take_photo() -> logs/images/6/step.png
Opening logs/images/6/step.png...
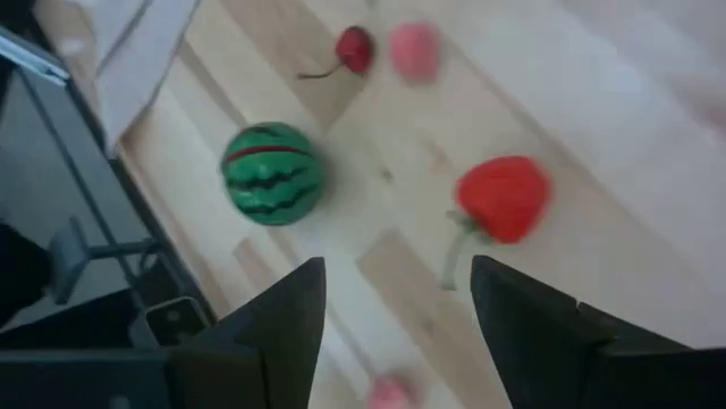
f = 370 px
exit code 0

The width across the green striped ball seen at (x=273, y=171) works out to 2.2 inches.
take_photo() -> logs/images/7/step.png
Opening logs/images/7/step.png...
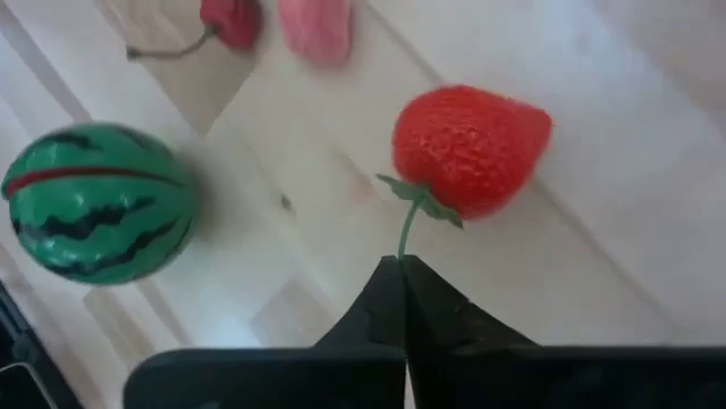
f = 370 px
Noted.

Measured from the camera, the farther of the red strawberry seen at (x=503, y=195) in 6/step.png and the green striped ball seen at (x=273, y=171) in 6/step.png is the green striped ball.
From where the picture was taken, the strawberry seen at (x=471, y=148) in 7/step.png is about 3.5 inches away.
